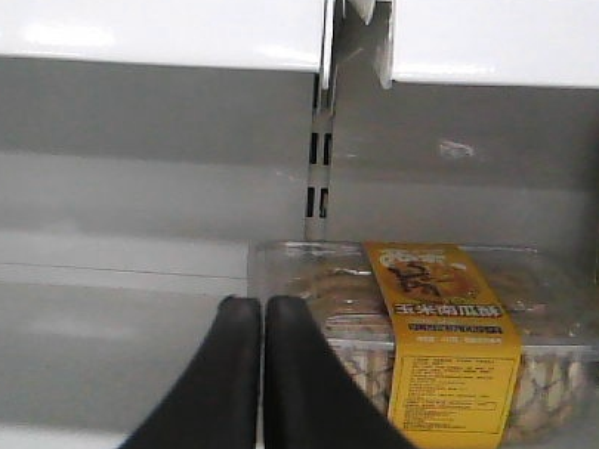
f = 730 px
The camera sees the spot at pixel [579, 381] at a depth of 46.9 cm.
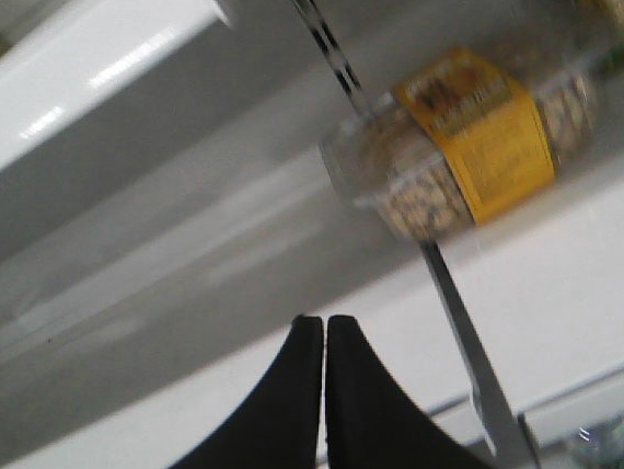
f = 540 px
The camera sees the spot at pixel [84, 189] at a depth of 64.5 cm.
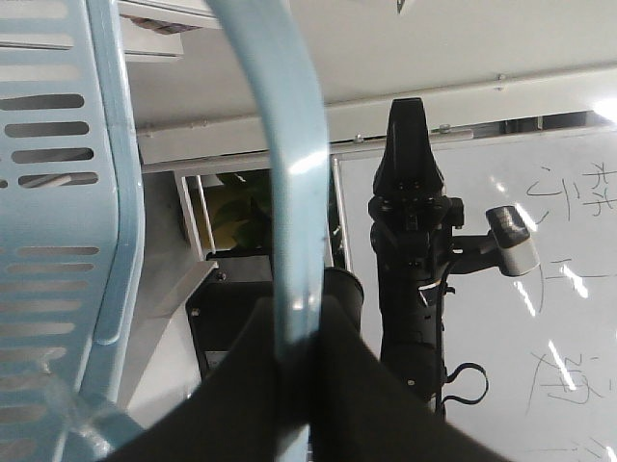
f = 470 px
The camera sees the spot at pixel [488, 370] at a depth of 121.8 cm.
